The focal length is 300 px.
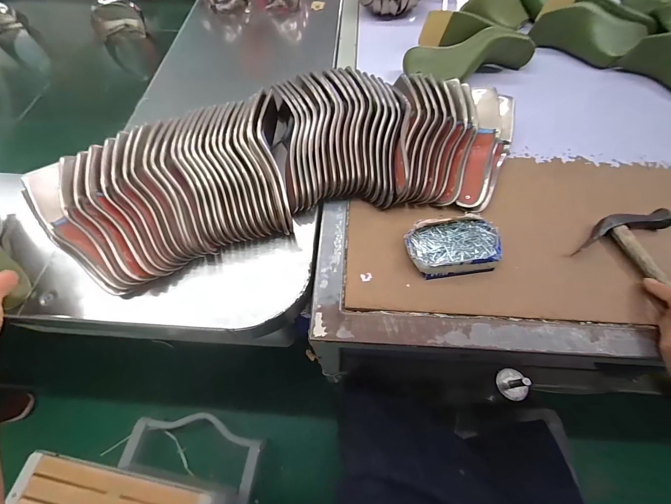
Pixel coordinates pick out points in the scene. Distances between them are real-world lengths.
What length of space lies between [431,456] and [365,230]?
1.392 feet

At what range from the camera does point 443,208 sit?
0.482m

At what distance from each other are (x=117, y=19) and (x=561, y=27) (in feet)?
3.536

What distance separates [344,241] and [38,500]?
75.7cm

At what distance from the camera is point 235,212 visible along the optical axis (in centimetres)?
42.0

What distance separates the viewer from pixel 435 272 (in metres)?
0.406

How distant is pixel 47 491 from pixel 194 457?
47.2cm

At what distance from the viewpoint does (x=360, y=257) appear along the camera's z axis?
43.4cm

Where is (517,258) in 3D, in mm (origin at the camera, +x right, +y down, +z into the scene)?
(324, 11, 527)

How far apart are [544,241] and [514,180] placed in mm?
119

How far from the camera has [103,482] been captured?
0.583 m

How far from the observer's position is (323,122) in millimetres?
472

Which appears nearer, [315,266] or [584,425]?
[315,266]

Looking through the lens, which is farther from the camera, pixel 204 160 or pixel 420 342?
pixel 204 160

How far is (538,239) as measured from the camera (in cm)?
49.1

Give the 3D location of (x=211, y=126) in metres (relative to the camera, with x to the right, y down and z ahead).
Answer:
(-0.191, -0.192, 0.455)

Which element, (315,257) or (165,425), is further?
(165,425)

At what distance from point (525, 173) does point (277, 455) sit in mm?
1029

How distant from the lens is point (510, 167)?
536mm

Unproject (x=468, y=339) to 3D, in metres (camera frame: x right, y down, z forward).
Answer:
(0.172, 0.112, 0.382)

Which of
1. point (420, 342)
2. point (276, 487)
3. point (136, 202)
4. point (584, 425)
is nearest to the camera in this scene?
point (420, 342)

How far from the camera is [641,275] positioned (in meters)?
0.426

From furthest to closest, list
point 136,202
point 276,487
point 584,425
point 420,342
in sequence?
point 584,425
point 276,487
point 136,202
point 420,342
